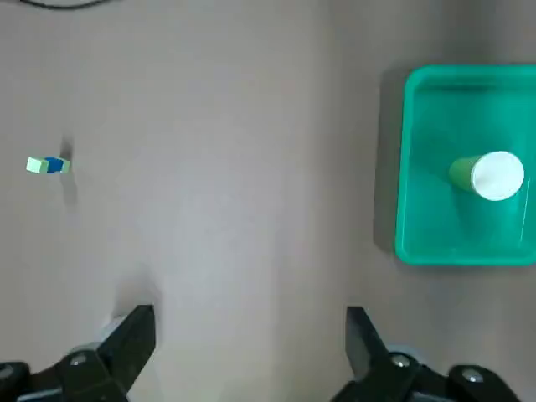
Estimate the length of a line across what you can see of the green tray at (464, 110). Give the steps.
Actual size ~ 31.5 cm
Opposite edges: (465, 65), (465, 264)
Apparent size = 264 - 65 = 199 px
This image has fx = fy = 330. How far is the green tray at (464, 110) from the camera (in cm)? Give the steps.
Distance = focal length * actual size / apparent size = 330 * 31.5 / 199 = 52.2 cm
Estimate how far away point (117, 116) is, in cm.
55.1
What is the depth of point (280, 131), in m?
0.549
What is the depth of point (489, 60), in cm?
51.9
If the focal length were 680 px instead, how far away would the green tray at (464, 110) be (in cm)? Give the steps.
Distance = focal length * actual size / apparent size = 680 * 31.5 / 199 = 107.6 cm
